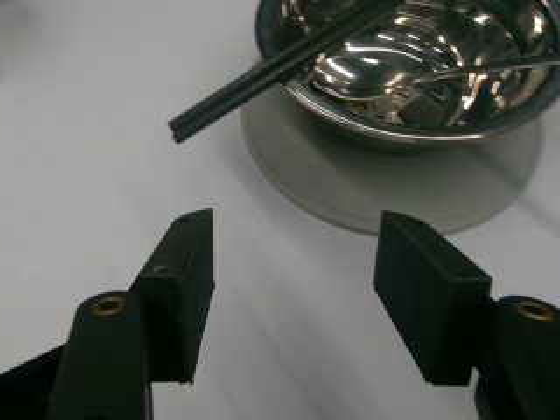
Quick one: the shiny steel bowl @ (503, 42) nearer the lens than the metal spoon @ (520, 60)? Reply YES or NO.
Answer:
NO.
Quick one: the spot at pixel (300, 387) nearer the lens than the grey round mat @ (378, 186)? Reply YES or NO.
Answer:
YES.
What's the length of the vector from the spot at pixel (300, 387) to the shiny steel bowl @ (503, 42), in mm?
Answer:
188mm.
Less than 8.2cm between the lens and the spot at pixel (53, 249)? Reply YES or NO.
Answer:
NO.
